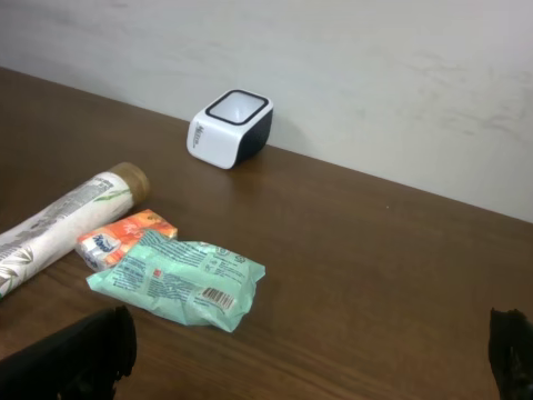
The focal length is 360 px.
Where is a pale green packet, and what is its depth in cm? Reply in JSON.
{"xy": [185, 279], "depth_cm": 29.0}
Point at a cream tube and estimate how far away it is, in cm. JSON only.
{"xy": [0, 262], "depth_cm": 27.3}
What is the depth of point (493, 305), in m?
0.385
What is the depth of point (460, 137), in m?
0.552
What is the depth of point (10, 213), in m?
0.363
